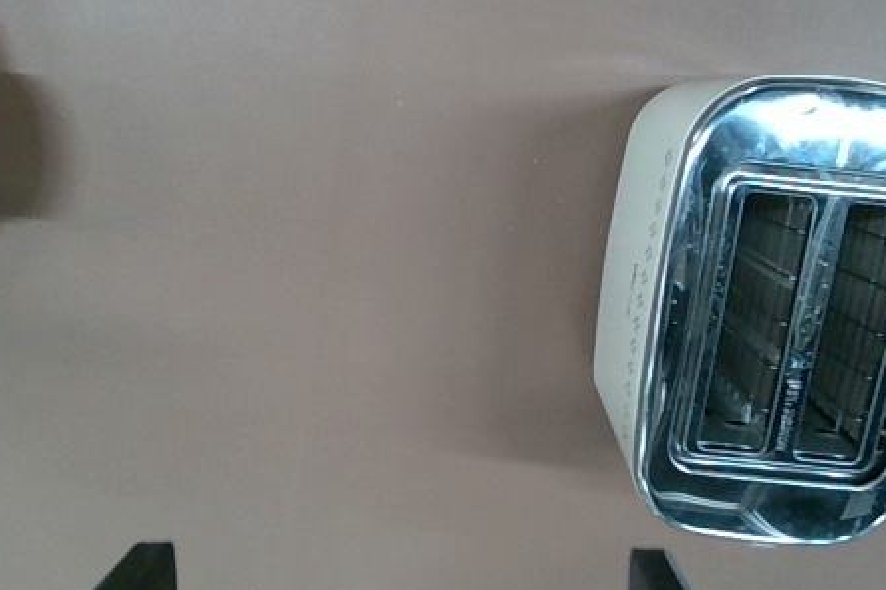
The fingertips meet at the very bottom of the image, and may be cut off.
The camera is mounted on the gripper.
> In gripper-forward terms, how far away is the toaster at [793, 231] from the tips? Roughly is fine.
10 in
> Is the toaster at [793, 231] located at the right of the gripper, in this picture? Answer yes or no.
Yes
